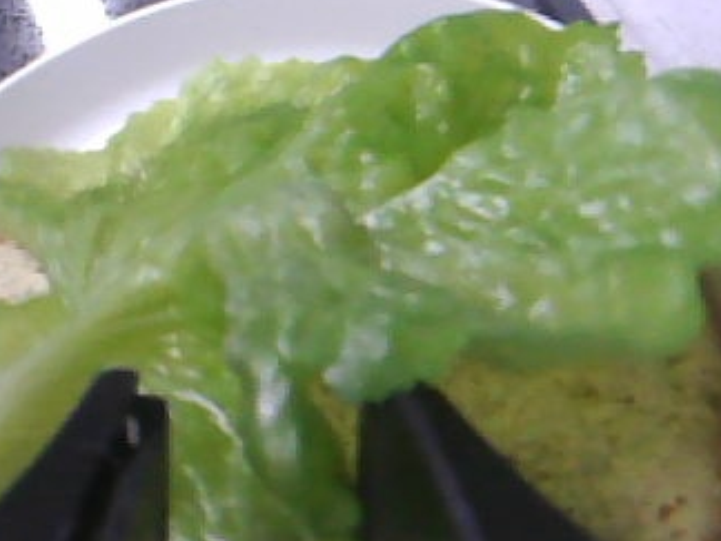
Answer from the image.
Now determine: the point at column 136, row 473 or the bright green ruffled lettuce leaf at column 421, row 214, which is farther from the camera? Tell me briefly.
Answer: I'd go with the bright green ruffled lettuce leaf at column 421, row 214.
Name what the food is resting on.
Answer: A white plate
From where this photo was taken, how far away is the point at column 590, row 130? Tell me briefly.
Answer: It's roughly 130 millimeters from the lens.
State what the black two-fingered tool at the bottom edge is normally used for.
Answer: Gripping and picking things up
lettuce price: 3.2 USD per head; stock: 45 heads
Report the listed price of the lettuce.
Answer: The lettuce is listed at 3.2 USD per head.
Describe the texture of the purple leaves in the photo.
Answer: The leaves are green rather than purple, and they look crinkled and shiny.
